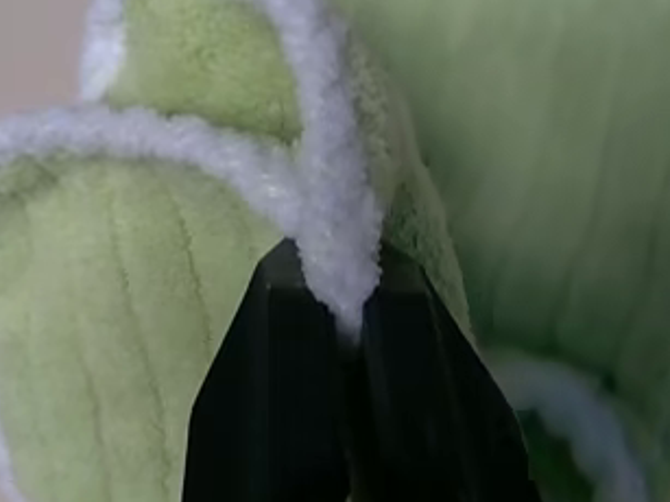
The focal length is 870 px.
distance camera to the point at (516, 317) - 17 cm
sensor-to-point at (7, 108) distance - 31 cm
Euclidean distance the point at (516, 317) to the point at (609, 389) - 2 cm
camera depth of the point at (186, 138) - 13 cm
